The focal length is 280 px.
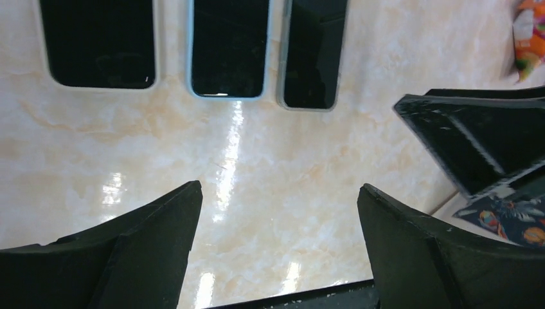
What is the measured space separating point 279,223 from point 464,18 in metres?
0.405

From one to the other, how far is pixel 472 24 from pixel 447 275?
49.3cm

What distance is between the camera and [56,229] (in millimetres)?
227

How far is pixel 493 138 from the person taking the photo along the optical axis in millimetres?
163

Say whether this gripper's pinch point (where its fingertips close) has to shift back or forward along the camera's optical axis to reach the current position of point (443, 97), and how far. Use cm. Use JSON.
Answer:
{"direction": "forward", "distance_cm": 2.9}

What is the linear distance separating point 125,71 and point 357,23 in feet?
0.821

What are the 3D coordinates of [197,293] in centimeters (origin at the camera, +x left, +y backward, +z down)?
(8.9, -31.0, 15.5)

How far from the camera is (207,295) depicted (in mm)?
317

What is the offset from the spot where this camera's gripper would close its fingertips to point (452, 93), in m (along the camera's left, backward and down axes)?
(-0.117, -0.034, -0.060)

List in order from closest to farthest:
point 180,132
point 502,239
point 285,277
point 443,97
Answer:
point 443,97 → point 180,132 → point 285,277 → point 502,239

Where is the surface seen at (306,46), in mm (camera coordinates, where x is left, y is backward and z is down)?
(-30, -283, -110)

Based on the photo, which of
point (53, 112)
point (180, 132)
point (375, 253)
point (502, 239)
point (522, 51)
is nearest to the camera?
point (375, 253)

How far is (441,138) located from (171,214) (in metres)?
0.171

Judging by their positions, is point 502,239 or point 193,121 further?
point 502,239

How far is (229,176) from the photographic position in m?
0.291

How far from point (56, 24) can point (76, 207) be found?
14.1 cm

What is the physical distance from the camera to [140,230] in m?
0.085

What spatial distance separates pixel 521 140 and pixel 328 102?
0.185 metres

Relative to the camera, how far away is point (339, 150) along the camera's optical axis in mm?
357

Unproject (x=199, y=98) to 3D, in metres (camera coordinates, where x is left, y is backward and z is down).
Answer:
(0.068, -0.244, -0.049)

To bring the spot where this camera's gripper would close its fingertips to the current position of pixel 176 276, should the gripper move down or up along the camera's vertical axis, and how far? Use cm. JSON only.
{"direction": "down", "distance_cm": 3.2}

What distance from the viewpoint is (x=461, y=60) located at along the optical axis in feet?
1.414

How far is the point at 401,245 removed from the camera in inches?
3.79

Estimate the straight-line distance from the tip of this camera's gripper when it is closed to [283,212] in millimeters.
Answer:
196

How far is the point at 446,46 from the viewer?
406 millimetres

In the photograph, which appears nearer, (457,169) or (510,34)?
(457,169)

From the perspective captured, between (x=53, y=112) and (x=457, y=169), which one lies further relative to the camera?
(x=53, y=112)
